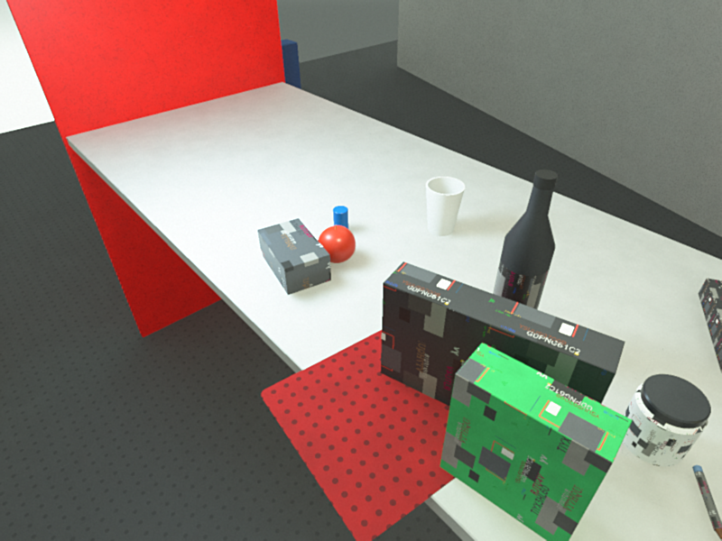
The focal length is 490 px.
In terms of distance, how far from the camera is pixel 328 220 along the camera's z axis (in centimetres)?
115.4

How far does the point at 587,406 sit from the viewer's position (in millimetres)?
507

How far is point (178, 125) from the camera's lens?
1.63 meters

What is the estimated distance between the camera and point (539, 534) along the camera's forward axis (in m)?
0.59

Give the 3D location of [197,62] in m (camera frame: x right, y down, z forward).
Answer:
(-0.578, -0.734, 1.725)

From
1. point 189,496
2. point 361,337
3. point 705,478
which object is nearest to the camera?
point 705,478

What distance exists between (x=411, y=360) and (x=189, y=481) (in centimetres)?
121.0

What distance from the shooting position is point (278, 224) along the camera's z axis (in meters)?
1.02

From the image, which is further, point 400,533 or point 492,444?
point 400,533

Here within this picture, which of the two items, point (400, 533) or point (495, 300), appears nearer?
point (495, 300)

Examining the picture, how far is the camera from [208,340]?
2.10 m

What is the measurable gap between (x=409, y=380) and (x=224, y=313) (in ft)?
5.34

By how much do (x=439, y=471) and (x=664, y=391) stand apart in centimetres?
30.9

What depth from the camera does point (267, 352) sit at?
6.689ft

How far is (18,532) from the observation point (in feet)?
4.83

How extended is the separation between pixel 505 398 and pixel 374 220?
0.70m

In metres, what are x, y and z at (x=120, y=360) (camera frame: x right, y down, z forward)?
(-0.988, 0.369, 2.010)
